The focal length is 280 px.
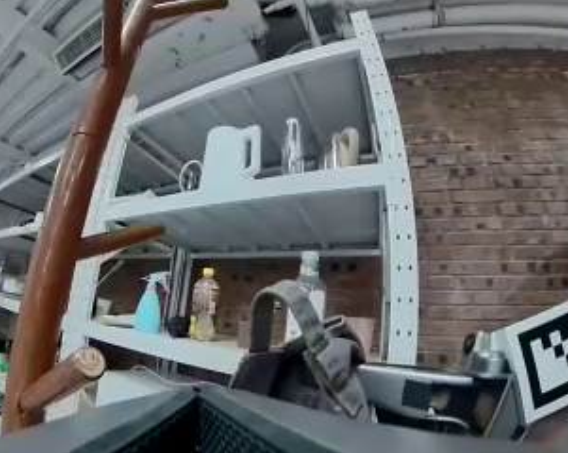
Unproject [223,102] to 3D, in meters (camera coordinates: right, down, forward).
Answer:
(-0.198, -0.450, 0.983)

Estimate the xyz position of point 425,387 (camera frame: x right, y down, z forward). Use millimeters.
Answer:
(106, 109, 187)

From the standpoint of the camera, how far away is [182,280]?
4.493 feet

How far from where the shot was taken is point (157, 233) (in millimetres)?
236

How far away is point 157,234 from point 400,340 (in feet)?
1.556

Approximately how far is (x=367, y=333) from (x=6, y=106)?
3.521 metres

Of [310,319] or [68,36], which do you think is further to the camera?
[68,36]

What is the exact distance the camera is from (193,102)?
941 millimetres

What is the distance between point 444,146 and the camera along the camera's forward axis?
132.1 centimetres

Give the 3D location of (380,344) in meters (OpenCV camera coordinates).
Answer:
(0.374, 0.426, 1.041)

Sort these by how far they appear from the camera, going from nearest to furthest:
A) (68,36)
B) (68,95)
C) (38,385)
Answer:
1. (38,385)
2. (68,36)
3. (68,95)

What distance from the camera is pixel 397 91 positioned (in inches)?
58.02

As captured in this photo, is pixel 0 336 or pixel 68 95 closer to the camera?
pixel 0 336

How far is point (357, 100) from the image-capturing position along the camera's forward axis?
99.3 cm

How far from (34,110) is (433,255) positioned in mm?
3438

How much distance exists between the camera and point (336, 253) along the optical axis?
119.6 centimetres

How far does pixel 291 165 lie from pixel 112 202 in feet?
2.099

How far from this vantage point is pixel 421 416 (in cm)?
18.2

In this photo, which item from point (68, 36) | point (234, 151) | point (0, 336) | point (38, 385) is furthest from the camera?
point (68, 36)

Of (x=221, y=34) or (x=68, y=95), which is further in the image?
(x=68, y=95)

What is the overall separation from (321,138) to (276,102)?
11.08 inches

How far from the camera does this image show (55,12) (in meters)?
1.273

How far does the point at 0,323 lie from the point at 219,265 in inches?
107.81
